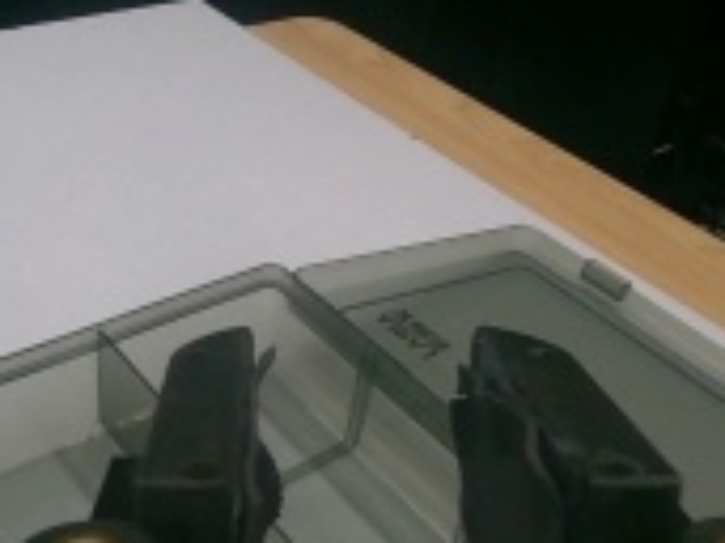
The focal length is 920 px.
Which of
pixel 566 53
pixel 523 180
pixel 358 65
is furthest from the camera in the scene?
pixel 566 53

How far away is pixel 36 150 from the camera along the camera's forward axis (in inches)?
16.18

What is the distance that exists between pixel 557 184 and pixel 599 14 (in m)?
1.18

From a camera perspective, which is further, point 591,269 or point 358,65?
point 358,65

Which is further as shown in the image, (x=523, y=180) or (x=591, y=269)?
(x=523, y=180)

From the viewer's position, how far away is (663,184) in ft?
5.69

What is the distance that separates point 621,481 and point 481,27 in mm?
1672

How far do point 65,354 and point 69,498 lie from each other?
0.04m

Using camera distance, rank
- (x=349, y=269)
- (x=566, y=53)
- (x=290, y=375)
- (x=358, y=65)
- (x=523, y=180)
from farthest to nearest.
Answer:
(x=566, y=53) > (x=358, y=65) > (x=523, y=180) > (x=349, y=269) > (x=290, y=375)

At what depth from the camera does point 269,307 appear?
294 mm

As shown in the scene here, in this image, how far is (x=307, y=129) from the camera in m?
0.47

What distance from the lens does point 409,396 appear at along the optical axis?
0.882ft

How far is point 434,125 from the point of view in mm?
530

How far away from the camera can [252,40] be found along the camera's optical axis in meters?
0.55

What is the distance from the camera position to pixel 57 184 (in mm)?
390

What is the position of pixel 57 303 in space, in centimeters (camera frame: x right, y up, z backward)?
(-11.1, -1.2, -32.6)

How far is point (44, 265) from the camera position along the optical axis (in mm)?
343

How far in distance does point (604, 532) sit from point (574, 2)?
1612mm

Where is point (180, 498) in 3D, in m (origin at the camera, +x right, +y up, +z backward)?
(-0.015, -0.018, -0.072)

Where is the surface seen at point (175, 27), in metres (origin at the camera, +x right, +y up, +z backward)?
(-0.111, 0.143, -0.549)

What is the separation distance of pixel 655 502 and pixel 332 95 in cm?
44.8

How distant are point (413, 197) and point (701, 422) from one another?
16.6cm

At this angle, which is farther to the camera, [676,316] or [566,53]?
[566,53]
